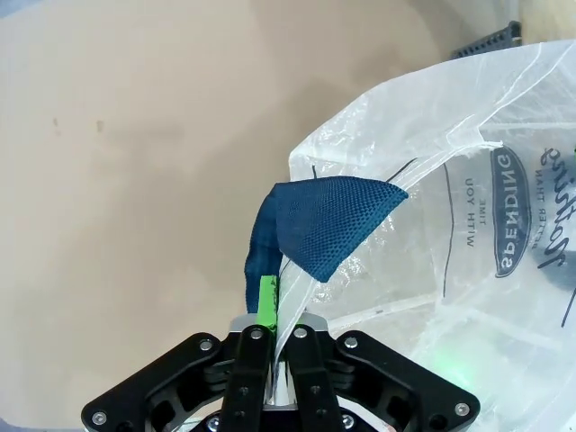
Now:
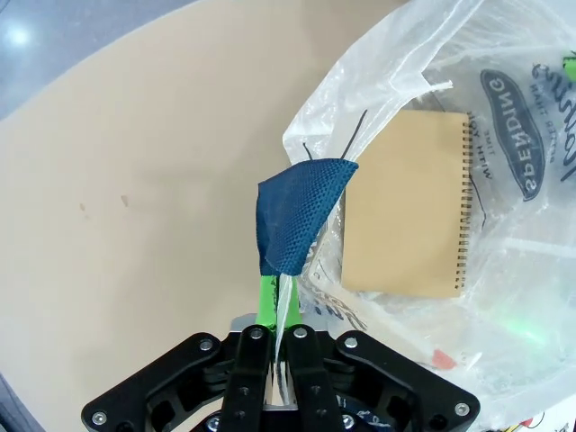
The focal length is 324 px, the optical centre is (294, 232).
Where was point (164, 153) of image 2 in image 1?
[152, 91]
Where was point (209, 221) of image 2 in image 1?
[174, 171]
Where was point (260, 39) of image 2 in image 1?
[281, 13]
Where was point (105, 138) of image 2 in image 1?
[101, 59]
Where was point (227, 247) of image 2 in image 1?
[184, 201]
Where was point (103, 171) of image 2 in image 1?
[87, 91]
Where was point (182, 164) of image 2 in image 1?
[166, 106]
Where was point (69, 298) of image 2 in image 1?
[15, 210]
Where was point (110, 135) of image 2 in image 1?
[106, 58]
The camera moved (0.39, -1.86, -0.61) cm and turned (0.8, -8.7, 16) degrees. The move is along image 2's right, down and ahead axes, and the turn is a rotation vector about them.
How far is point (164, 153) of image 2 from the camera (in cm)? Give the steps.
Match in image 1: (152, 91)
Lens distortion: too large to triangulate
Depth ~ 34.5 cm
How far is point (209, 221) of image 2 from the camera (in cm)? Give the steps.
Match in image 1: (174, 171)
Lens distortion: too large to triangulate
Depth ~ 36.1 cm
